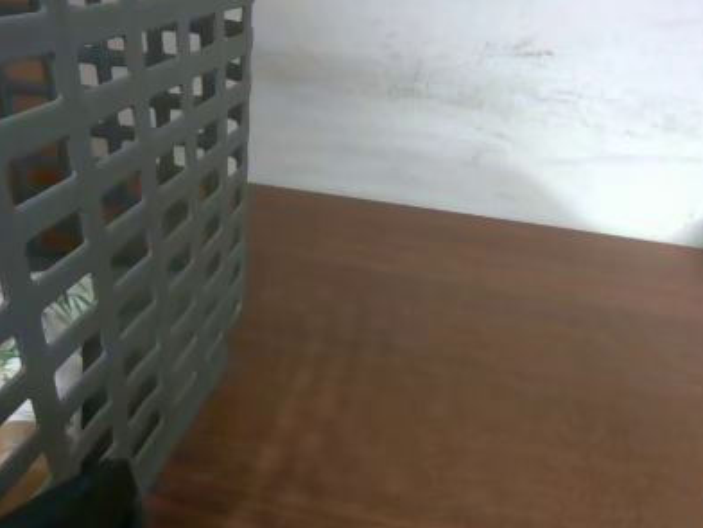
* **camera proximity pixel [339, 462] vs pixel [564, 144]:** pixel [339, 462]
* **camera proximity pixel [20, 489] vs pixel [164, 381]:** pixel [20, 489]
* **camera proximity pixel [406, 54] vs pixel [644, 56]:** pixel [644, 56]
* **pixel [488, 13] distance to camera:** 547 mm
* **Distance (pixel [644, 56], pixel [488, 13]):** 152 mm
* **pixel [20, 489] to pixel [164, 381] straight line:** 94 mm
